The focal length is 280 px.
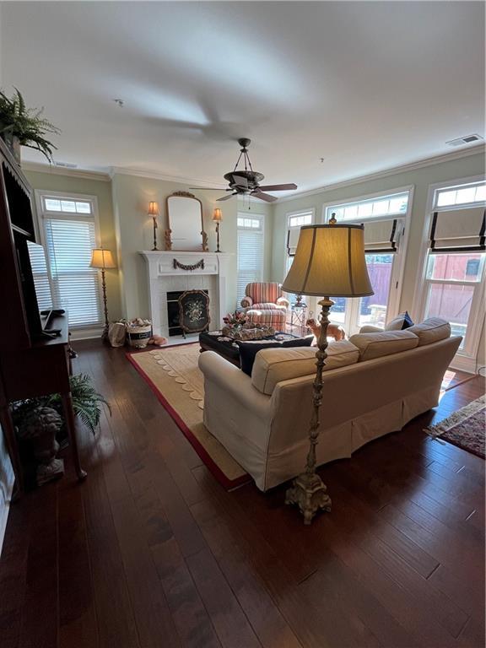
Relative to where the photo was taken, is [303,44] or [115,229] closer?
[303,44]

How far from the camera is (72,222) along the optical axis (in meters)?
4.76

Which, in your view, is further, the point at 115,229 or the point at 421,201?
the point at 115,229

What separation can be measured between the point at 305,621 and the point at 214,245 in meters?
5.25

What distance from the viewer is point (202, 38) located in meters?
1.82

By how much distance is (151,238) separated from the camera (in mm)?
4895

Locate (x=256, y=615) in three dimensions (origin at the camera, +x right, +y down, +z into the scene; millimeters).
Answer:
(59, 1226, 1178)

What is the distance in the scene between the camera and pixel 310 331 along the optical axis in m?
5.89

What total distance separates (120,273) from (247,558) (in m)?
4.80

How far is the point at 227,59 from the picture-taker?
2.00m

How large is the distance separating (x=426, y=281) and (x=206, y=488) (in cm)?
418

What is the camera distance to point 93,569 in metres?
1.35

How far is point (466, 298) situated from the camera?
12.6ft

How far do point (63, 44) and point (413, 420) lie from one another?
159 inches

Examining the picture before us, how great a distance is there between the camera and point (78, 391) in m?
2.32

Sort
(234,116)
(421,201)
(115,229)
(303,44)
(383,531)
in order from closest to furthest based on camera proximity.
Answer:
(383,531)
(303,44)
(234,116)
(421,201)
(115,229)

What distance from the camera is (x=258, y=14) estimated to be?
164 centimetres

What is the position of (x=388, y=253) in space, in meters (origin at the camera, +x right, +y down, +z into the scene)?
(2.40, -1.16, 4.62)

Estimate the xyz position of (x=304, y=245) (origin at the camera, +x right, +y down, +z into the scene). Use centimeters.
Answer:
(30, -38, 136)

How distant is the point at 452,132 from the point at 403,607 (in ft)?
13.8

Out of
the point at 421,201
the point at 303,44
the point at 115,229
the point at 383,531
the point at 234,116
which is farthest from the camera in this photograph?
the point at 115,229

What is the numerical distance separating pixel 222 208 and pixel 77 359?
369 centimetres
